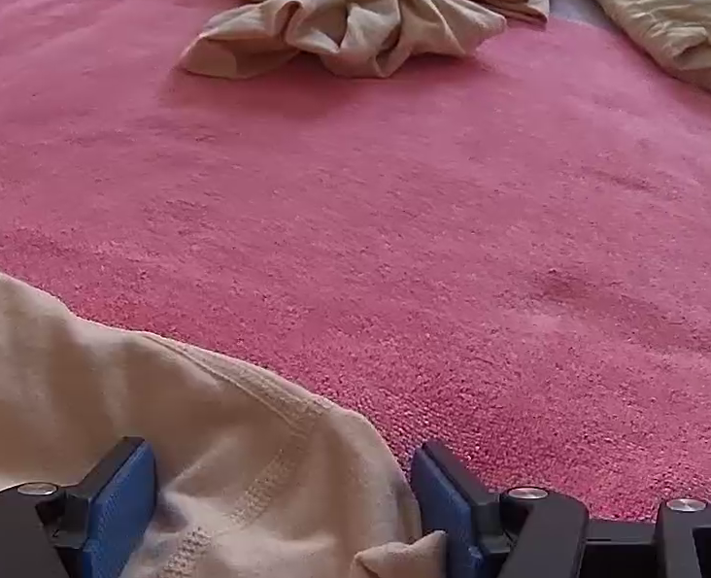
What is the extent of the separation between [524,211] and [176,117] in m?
0.142

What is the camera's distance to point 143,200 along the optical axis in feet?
0.779

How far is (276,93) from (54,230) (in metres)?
0.127

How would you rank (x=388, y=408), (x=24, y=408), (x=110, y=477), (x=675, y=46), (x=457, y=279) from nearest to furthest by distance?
(x=110, y=477) → (x=24, y=408) → (x=388, y=408) → (x=457, y=279) → (x=675, y=46)

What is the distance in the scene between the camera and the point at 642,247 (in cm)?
25.6

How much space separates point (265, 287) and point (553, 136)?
0.169m

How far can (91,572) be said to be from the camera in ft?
0.299

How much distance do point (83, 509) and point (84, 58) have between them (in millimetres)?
278

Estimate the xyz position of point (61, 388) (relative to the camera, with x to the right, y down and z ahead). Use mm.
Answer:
(-61, 21, 144)

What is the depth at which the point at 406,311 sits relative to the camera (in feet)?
0.692

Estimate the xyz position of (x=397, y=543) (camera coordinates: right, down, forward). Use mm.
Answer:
(9, 49, 134)

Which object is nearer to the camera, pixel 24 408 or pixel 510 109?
pixel 24 408

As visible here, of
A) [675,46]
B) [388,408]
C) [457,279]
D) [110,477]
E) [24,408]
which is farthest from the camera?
[675,46]

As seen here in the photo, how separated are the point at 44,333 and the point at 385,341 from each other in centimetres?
9.1

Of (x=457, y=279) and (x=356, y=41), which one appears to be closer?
(x=457, y=279)

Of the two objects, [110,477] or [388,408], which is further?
[388,408]

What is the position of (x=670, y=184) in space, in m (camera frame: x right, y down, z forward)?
(0.141, -0.046, 0.300)

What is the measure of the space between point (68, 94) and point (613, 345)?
238 mm

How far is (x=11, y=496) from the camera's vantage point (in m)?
0.091

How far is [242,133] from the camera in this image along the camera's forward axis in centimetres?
27.9

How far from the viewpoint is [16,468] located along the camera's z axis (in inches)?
5.37

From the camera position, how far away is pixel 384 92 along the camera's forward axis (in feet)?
1.056

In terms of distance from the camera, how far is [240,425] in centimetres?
15.0
